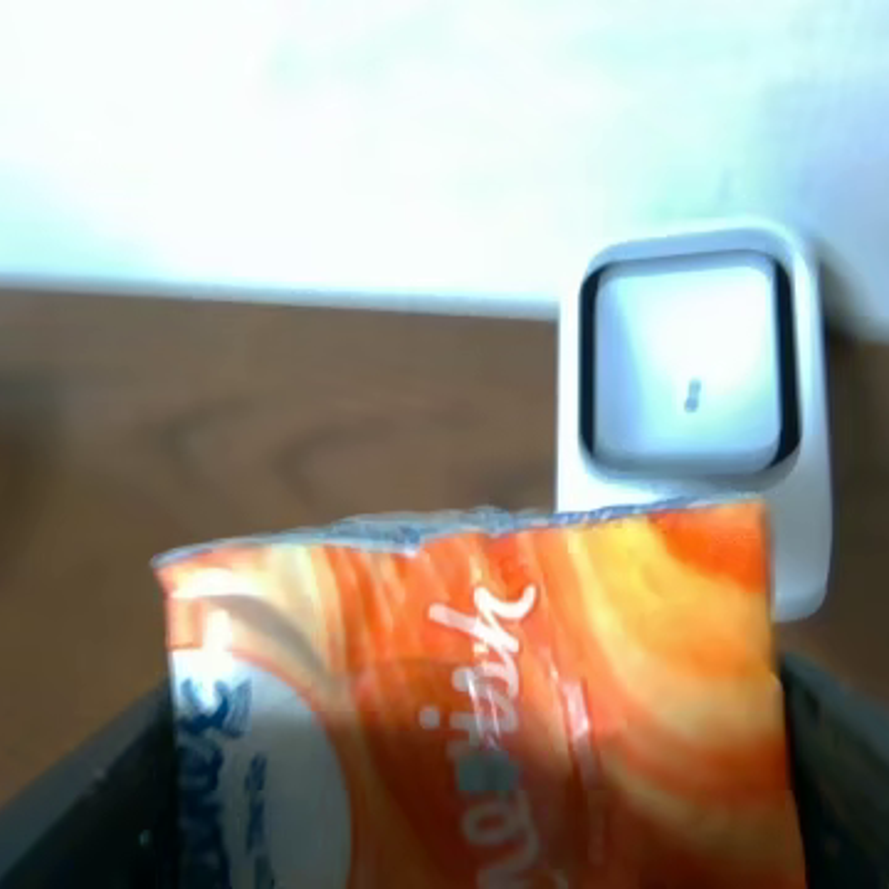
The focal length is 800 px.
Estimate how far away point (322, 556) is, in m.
0.078
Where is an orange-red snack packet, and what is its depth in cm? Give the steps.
Position in the image: (477, 692)
Edges: (177, 717), (779, 693)
Apparent size = sqrt((779 - 177)^2 + (717 - 693)^2) = 602 px
Physical size: about 6.0 cm
Distance from the camera = focal length * physical size / apparent size = 800 * 6.0 / 602 = 8.0 cm
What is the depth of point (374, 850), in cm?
7.7
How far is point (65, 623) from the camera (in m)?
0.393
